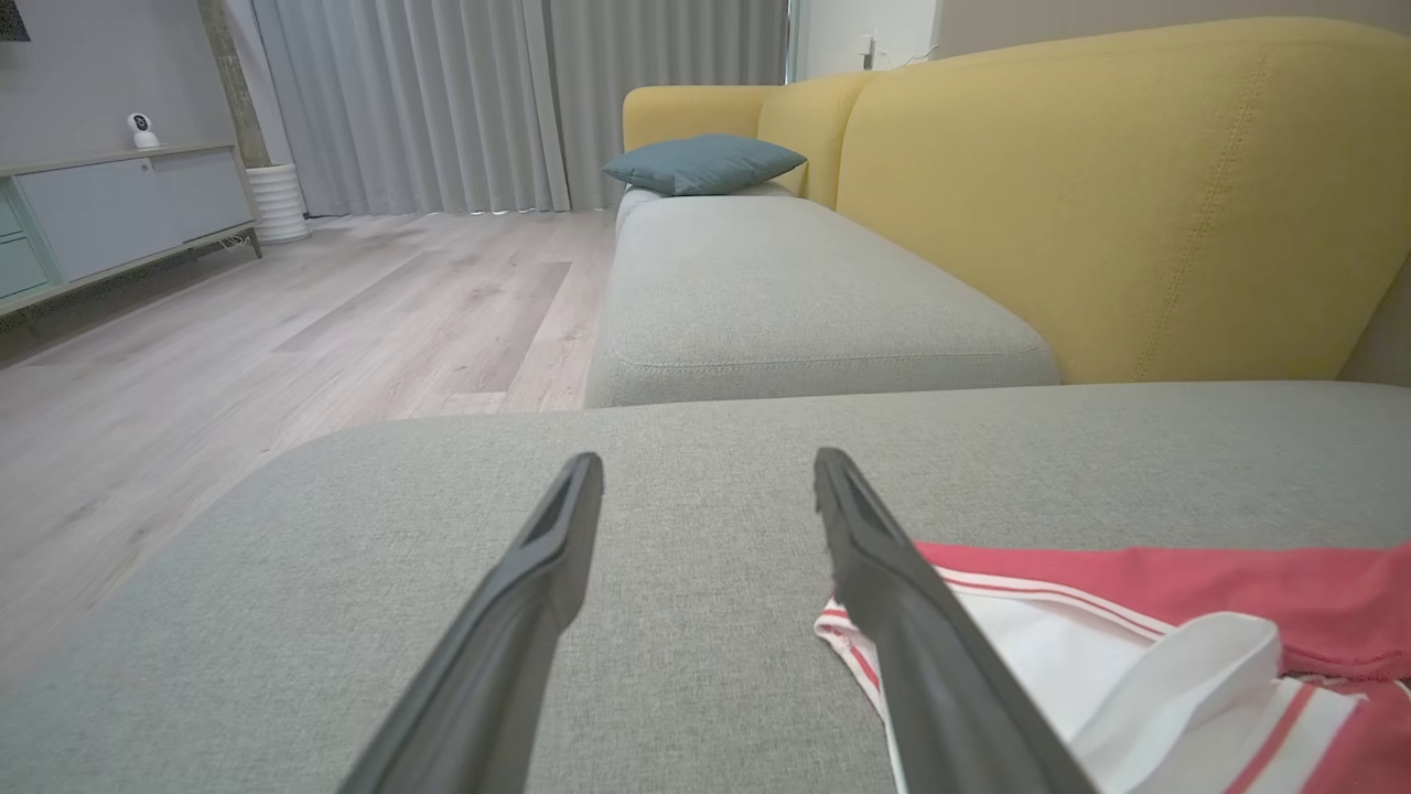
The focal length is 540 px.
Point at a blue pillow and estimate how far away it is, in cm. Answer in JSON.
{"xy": [700, 163], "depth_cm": 156.4}
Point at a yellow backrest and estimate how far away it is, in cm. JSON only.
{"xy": [1101, 199], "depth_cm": 61.5}
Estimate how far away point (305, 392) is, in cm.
125.8
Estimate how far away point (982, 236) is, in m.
0.84
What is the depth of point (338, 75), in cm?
302.1
